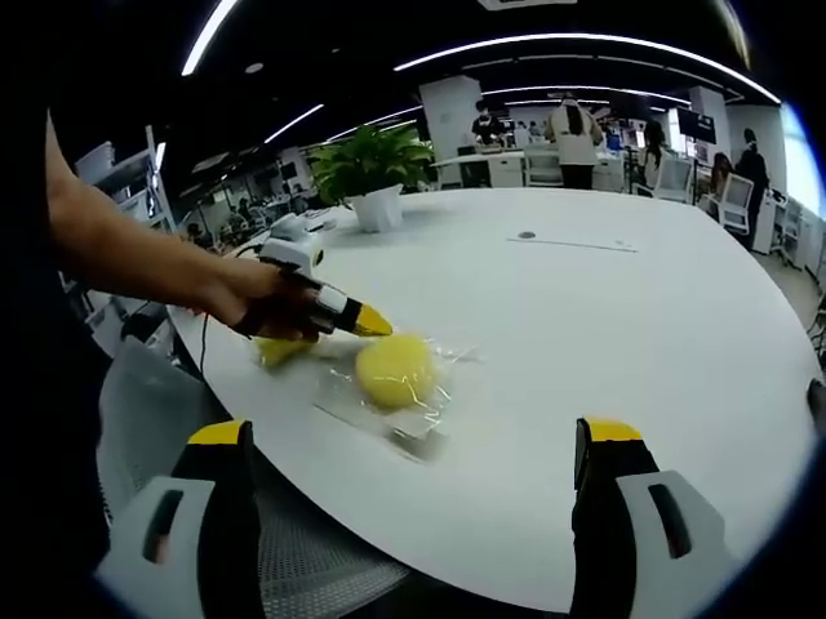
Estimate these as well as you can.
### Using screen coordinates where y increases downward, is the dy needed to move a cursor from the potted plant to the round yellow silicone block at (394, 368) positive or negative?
positive

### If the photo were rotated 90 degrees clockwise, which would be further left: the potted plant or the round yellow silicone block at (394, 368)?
the round yellow silicone block

